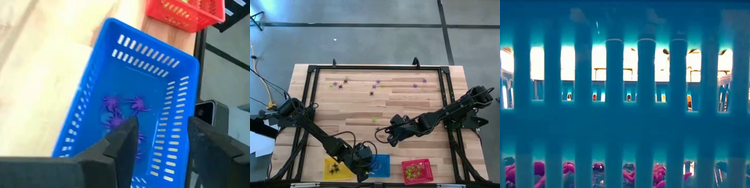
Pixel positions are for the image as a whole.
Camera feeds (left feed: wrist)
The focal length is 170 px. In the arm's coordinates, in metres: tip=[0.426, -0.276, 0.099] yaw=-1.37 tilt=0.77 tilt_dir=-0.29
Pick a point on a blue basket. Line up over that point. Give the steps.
Blue basket: pixel (137, 78)
Going straight down, the gripper lands at: (122, 136)
Gap right in the picture ≈ 0.016 m
Gap up in the picture ≈ 0.074 m
Picture right, in the arm's axes = (cos(yaw), sin(yaw)) = (cos(-1.37), sin(-1.37)) = (0.199, -0.980)
Picture up, in the arm's axes = (-sin(yaw), cos(yaw)) = (0.980, 0.199)
Move = gap right × picture right + gap up × picture up = 0.016 × (0.199, -0.980) + 0.074 × (0.980, 0.199) = (0.076, -0.001) m
New position = tip + move = (0.426, -0.276) + (0.076, -0.001) = (0.502, -0.277) m
Length of the move = √(0.076² + (-0.001)²) = 0.076 m
Lined up to begin with (within 0.02 m)? 0.076 ≥ 0.02, so no
